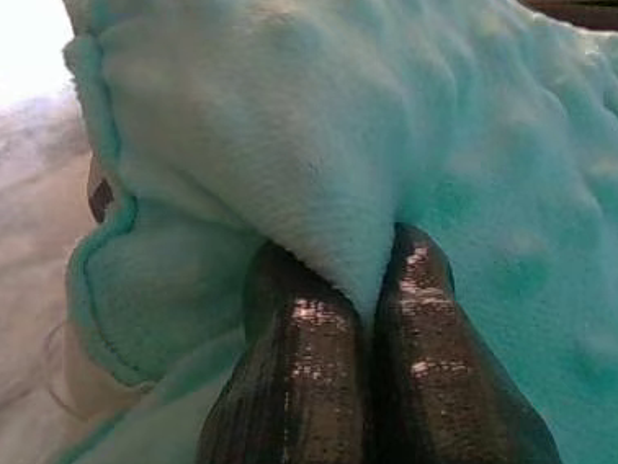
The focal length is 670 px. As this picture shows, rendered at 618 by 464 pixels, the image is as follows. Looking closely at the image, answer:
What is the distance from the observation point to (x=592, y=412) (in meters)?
0.103

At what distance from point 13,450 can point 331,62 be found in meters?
0.869

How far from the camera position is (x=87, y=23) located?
0.130m

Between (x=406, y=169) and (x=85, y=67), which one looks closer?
(x=406, y=169)

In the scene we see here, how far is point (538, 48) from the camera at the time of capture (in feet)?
0.478

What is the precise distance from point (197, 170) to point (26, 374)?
2.984 ft

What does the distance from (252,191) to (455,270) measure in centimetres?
3.7

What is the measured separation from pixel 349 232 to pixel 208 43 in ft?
0.133

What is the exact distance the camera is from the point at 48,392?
89.8 centimetres

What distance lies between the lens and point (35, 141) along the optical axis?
4.094 ft

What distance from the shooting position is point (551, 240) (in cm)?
11.5

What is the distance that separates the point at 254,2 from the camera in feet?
0.344

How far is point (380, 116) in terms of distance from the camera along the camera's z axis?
97 millimetres

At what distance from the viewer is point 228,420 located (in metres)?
0.063

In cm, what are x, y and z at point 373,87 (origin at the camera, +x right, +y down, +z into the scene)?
(1.0, -2.1, 9.9)

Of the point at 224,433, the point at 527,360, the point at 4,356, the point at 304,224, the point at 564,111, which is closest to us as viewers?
the point at 224,433

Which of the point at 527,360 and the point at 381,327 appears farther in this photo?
the point at 527,360

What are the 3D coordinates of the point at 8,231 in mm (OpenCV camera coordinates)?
(-486, 0, 1067)

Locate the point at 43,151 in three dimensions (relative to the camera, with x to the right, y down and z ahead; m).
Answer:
(-0.499, -0.151, 1.239)

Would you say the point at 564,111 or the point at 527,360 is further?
the point at 564,111

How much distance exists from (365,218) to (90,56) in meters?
0.069

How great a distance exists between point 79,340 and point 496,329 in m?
0.071

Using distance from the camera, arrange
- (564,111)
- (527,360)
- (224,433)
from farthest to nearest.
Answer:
(564,111) → (527,360) → (224,433)
